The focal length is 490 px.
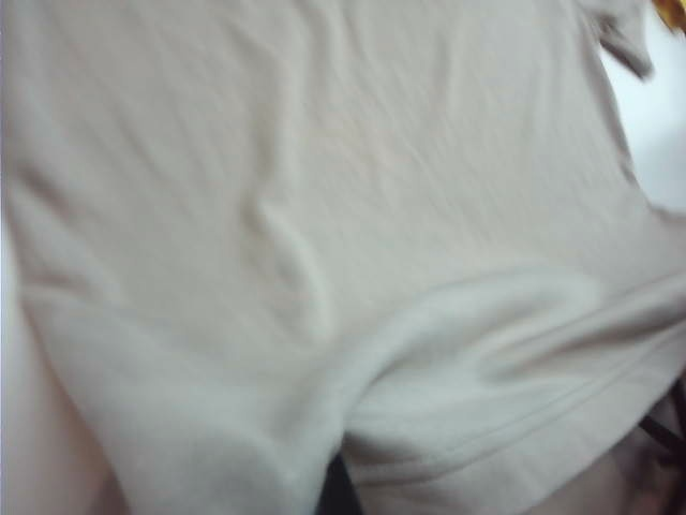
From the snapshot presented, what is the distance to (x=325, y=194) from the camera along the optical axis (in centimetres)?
26.7

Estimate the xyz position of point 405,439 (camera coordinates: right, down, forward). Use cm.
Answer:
(2.6, 8.8, 23.7)

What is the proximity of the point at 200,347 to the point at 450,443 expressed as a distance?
0.133 metres

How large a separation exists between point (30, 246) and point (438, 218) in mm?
221

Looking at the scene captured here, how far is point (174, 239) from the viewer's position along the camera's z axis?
8.45 inches

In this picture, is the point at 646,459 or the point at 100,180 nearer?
the point at 100,180

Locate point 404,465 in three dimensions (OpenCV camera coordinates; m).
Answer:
(0.025, 0.099, 0.234)

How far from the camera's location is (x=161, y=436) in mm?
181

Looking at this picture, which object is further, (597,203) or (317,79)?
(597,203)

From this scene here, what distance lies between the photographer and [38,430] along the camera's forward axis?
171 millimetres

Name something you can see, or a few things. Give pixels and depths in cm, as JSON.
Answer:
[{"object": "stitched hem", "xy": [515, 420], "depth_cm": 28.0}]

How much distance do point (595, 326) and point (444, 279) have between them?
0.137m

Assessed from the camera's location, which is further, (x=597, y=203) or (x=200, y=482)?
(x=597, y=203)

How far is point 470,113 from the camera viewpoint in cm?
35.1

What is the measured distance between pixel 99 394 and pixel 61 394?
1.3 cm

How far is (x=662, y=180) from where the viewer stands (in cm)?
52.7

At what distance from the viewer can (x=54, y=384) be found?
6.99 inches

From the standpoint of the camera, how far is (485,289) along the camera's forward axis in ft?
1.031
